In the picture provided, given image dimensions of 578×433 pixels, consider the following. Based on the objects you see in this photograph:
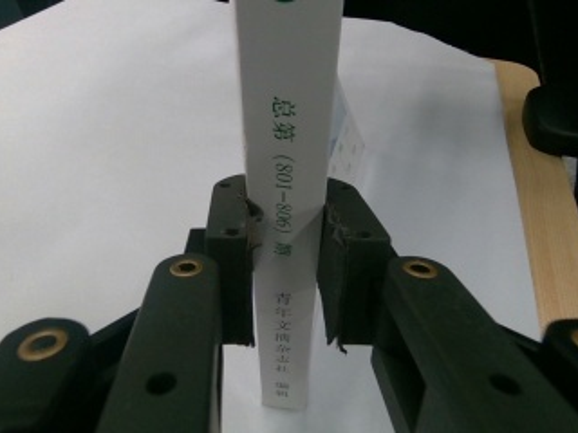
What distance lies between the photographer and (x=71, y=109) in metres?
0.291

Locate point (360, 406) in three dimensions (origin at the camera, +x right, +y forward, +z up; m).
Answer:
(0.027, 0.153, -0.073)

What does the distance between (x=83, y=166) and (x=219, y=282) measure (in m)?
0.212

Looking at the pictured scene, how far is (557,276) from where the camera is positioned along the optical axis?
23.5 cm

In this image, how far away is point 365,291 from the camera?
8.3cm

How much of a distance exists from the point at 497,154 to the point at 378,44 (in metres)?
0.187

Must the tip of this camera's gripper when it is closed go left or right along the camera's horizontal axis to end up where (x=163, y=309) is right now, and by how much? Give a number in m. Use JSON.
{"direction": "left", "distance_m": 0.021}

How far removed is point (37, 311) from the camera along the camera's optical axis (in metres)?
0.170

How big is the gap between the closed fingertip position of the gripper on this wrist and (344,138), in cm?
12.5

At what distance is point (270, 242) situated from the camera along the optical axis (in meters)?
0.099

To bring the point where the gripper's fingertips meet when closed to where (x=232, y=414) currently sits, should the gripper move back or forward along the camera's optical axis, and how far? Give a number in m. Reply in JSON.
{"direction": "forward", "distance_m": 0.035}

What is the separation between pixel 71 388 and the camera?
0.166 feet

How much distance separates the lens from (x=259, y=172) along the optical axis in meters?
0.089

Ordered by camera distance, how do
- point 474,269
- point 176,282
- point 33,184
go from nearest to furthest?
point 176,282, point 474,269, point 33,184

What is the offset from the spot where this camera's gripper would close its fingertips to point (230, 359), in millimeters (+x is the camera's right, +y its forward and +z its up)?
(-25, 50, -58)

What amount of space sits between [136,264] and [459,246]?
0.557ft

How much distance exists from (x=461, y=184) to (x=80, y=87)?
30.3 centimetres

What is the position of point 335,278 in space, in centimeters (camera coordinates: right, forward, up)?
(1.0, 8.8, -1.4)

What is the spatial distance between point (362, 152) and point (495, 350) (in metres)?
0.215

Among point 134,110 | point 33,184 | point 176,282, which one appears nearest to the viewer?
point 176,282

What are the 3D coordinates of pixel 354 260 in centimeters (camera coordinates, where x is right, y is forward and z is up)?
(1.3, 8.1, -0.9)

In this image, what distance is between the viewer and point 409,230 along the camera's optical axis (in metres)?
0.222

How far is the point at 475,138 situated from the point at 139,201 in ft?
0.778

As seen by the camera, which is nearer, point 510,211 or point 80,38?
point 510,211

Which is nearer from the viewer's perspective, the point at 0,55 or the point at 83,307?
the point at 83,307

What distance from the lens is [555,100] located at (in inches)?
13.24
